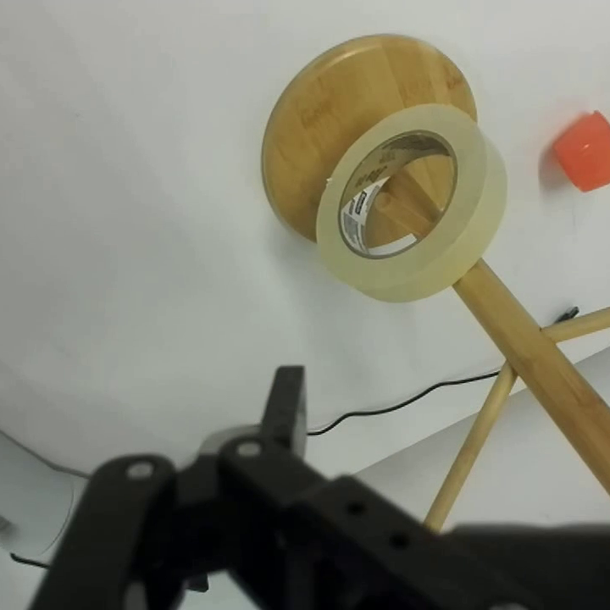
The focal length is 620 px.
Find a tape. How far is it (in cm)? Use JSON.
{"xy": [429, 130], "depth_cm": 34.5}
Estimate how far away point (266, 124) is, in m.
0.418
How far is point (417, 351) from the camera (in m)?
0.626
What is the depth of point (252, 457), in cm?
11.3
